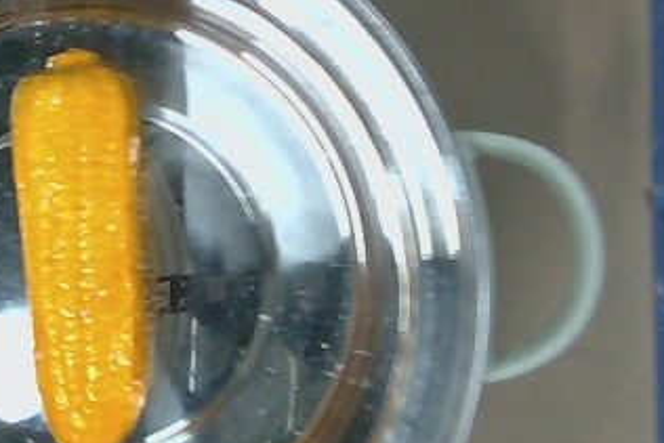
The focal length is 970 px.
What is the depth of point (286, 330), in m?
0.353
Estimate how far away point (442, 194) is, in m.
0.262
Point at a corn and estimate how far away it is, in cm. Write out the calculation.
Position in the image: (76, 110)
Endpoints: (25, 261), (142, 256)
Size in pixels = sqrt((142 - 25)^2 + (261 - 256)^2) = 117 px
Real size: about 3.7 cm
Distance from the camera = focal length * real size / size in pixels = 970 * 3.7 / 117 = 30.7 cm
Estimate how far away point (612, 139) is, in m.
0.390
